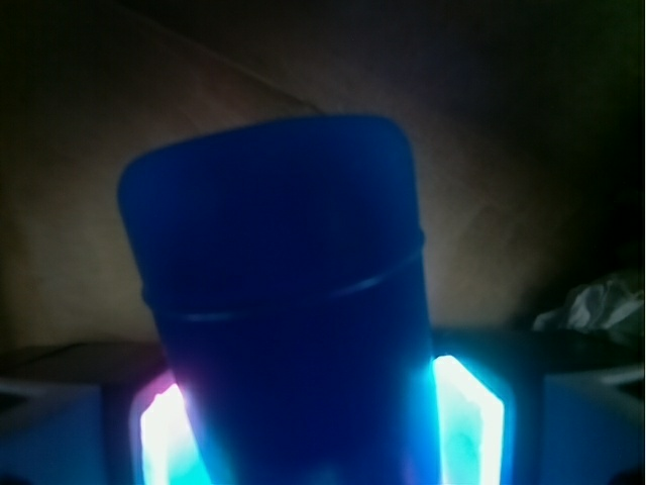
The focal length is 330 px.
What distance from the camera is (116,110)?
0.225 feet

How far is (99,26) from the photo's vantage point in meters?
0.064

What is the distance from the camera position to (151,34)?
6.5 centimetres

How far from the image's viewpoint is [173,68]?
0.219 ft

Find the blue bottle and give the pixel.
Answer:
[288,333]

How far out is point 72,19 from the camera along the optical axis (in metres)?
0.063

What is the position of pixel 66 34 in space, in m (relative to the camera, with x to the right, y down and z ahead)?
(-0.051, -0.045, 0.064)

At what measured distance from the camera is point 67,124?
69mm

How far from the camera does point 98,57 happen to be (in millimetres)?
66

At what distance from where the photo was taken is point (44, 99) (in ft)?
0.220

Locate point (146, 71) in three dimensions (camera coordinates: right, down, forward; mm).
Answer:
(-33, -37, 67)
